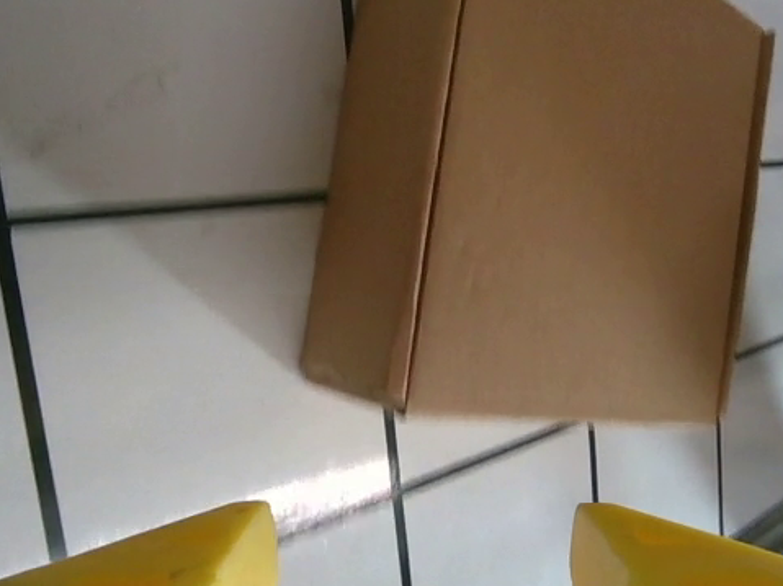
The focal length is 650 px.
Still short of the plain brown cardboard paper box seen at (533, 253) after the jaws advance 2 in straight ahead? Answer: yes
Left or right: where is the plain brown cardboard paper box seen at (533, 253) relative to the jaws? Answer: right
